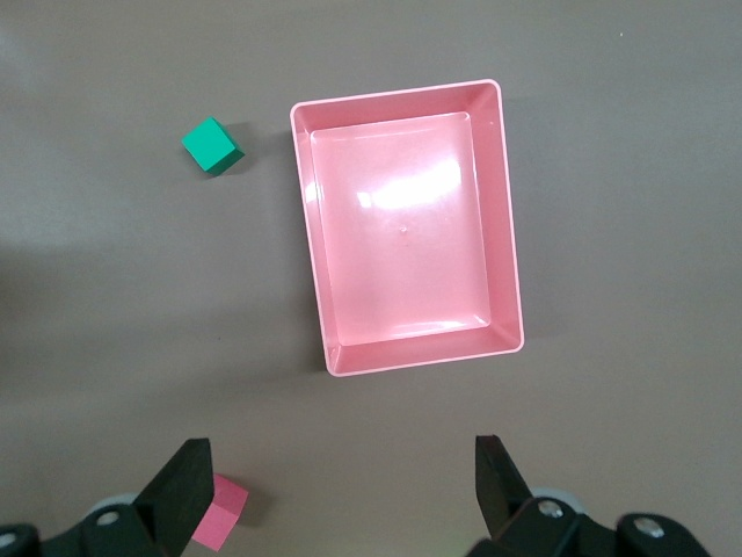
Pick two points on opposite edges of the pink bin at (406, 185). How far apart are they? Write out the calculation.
Real size ≈ 32.6 cm
Edge pixels: (394, 92), (427, 362)
Size in pixels = √((427 - 394)² + (362 - 92)²) = 272 px
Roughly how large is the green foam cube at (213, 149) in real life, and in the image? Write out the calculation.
Real size ≈ 6.1 cm
Edge pixels: (196, 126), (228, 167)
Size in pixels = √((228 - 196)² + (167 - 126)²) = 52 px
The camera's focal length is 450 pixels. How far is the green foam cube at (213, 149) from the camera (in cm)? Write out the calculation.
Depth = focal length × real size / size in pixels = 450 × 6.1 / 52 = 52.8 cm
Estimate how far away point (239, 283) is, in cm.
62.4
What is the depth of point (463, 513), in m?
0.678
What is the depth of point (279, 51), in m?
0.589
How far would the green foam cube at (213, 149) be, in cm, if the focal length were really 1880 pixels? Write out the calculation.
Depth = focal length × real size / size in pixels = 1880 × 6.1 / 52 = 220.5 cm
